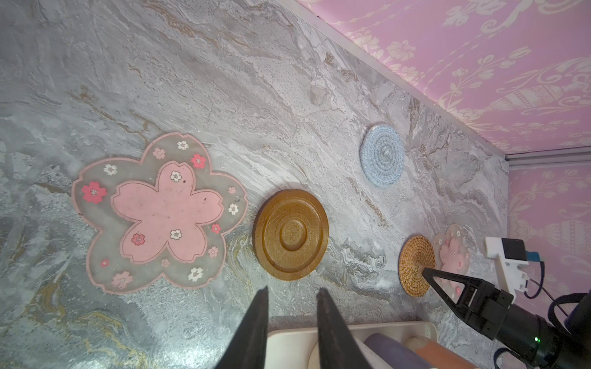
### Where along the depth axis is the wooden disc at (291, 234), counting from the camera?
Approx. 27.4 centimetres.

